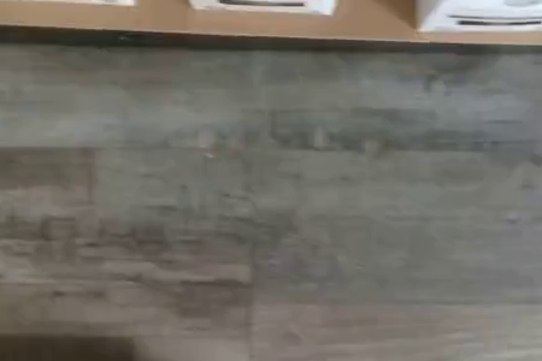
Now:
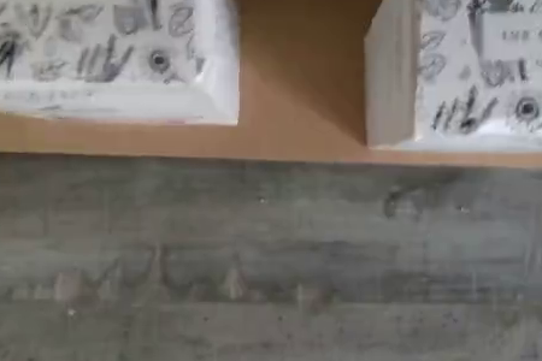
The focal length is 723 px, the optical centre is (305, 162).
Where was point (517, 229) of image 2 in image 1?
[518, 100]
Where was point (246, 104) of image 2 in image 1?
[337, 2]
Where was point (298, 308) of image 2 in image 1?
[365, 155]
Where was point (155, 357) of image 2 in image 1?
[268, 187]
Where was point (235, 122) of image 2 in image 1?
[331, 14]
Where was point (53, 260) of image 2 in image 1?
[197, 120]
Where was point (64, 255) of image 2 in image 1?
[204, 117]
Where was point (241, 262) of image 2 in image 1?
[326, 123]
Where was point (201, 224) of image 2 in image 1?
[298, 96]
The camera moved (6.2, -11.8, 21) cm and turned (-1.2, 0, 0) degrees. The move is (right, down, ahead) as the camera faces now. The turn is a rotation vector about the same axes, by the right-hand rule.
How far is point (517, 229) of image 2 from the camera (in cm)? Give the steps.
Same point in image 1: (518, 100)
Lens distortion: small
Without the rotation = (518, 100) rotated by (1.2, 0, 0) degrees = (518, 85)
Disparity in y = 85 - 229 = -144 px
Pixels from centre = 85 - 162 = -77 px
Depth = (focal length · move down - pixels from centre · move ahead) / disparity = (723 · (-11.8) - (-77) · 21) / (-144) = (-8531.4 - (-1617)) / (-144) = -6914.4 / (-144) = 48.0 cm
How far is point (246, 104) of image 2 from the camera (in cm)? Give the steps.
Same point in image 1: (337, 2)
Lens distortion: small
Without the rotation = (337, 2) rotated by (1.2, 0, 0) degrees = (337, -14)
Disparity in y = -14 - 104 = -118 px
Pixels from centre = -14 - 162 = -176 px
Depth = (focal length · move down - pixels from centre · move ahead) / disparity = (723 · (-11.8) - (-176) · 21) / (-118) = (-8531.4 - (-3696)) / (-118) = -4835.4 / (-118) = 41.0 cm
